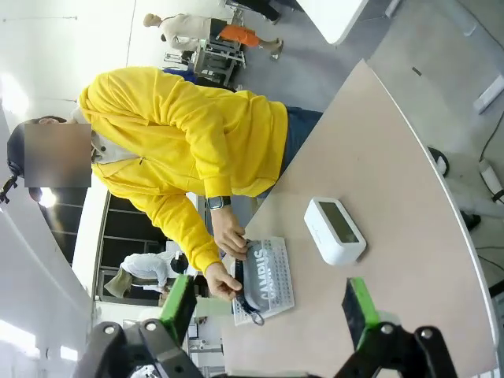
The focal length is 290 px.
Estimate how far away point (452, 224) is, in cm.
32.8
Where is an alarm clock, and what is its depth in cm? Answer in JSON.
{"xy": [340, 242], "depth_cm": 48.5}
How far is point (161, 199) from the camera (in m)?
0.960
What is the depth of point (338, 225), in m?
0.522
